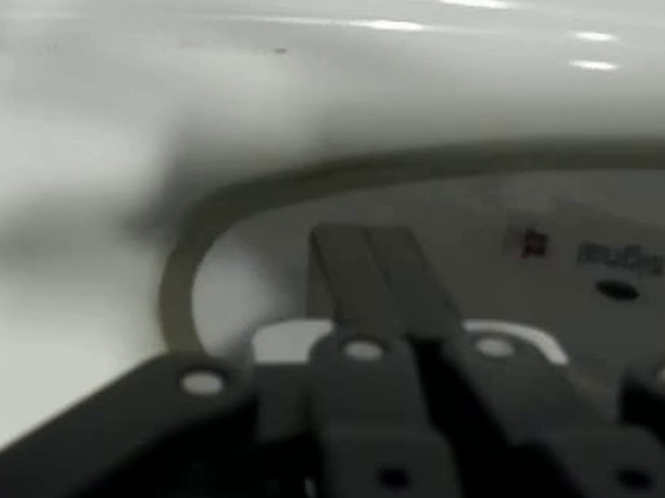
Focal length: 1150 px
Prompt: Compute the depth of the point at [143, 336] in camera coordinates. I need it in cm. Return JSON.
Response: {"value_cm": 18.1}

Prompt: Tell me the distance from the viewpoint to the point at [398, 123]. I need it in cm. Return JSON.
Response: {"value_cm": 19.8}

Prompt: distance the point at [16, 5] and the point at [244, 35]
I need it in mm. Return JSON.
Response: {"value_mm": 44}

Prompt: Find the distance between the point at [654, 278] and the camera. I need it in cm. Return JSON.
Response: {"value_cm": 18.4}

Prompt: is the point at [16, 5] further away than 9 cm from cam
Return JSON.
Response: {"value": true}

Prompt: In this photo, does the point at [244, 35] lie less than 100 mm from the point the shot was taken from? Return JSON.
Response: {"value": false}

